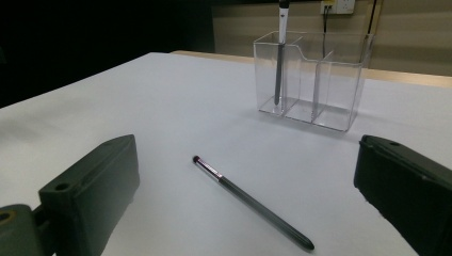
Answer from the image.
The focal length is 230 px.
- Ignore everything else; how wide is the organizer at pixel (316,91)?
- 12.7cm
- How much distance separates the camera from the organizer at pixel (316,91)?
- 27.3cm
